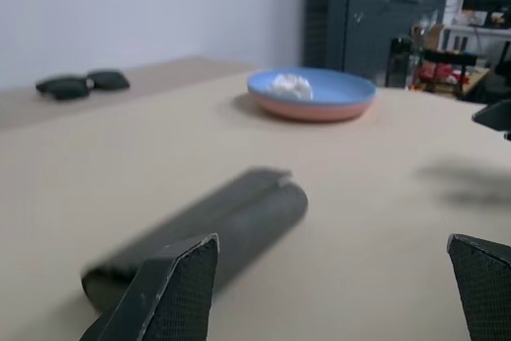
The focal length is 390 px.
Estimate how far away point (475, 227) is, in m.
0.307
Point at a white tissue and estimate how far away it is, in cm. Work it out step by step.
Position in the image: (289, 86)
Endpoints: (270, 84), (312, 88)
Size in the image = √((312 - 270)² + (88 - 84)²) = 42 px
True size ≈ 5.6 cm
Distance from the camera = focal length × true size / size in the image = 390 × 5.6 / 42 = 52.0 cm
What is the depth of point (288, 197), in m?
0.286
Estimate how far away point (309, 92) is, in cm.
51.7
